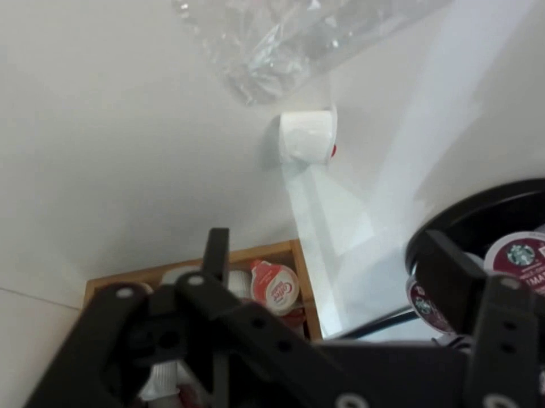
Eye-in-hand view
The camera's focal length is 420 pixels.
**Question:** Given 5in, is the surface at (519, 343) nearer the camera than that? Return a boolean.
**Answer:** true

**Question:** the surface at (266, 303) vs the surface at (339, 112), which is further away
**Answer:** surface at (266, 303)

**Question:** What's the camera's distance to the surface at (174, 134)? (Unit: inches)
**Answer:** 8.9

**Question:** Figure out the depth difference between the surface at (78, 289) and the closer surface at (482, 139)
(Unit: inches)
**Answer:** 2.2

